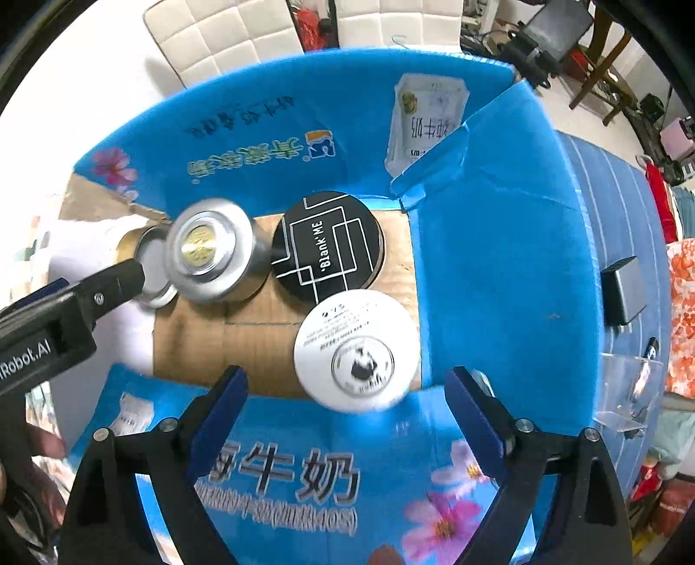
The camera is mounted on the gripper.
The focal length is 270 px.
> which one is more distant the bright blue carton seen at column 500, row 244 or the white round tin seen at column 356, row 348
The white round tin.
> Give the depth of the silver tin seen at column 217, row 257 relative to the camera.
147 mm.
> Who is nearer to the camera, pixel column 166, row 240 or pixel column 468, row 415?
Pixel column 468, row 415.
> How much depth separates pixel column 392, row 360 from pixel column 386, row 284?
42 mm.
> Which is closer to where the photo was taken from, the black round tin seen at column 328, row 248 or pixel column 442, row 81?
Pixel column 442, row 81.
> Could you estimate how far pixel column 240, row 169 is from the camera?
157 mm.
